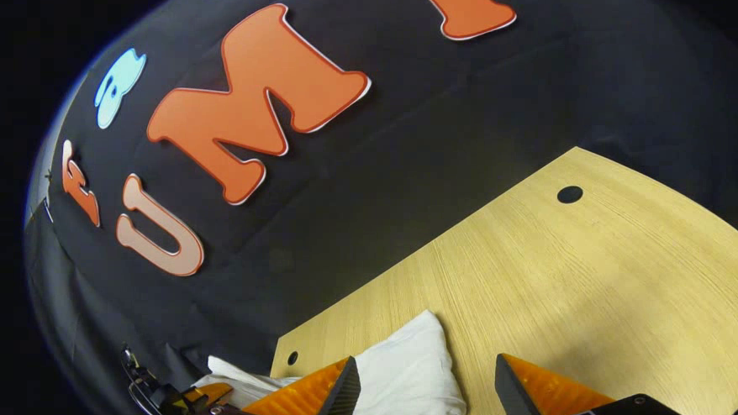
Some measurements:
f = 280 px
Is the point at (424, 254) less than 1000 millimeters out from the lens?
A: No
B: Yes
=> B: Yes
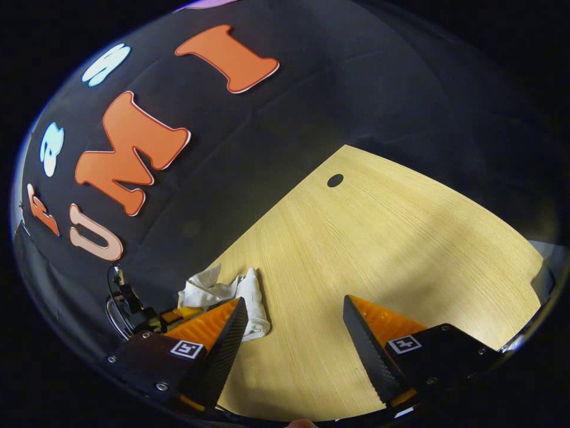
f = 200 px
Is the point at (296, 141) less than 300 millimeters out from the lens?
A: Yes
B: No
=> B: No
